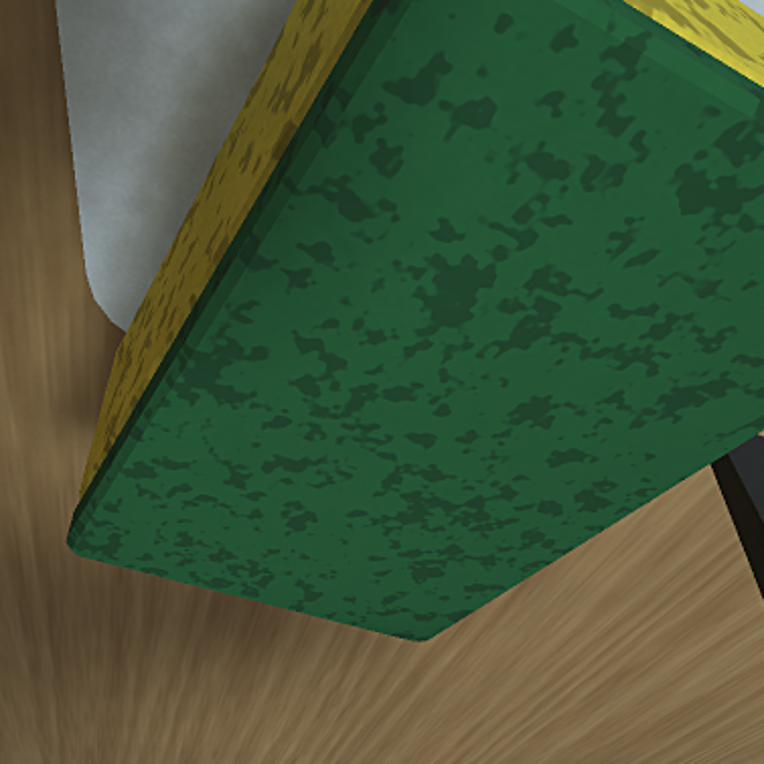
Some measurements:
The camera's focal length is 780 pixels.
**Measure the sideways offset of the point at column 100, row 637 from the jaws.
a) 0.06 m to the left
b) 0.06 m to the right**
a)

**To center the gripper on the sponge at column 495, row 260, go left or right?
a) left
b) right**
b)

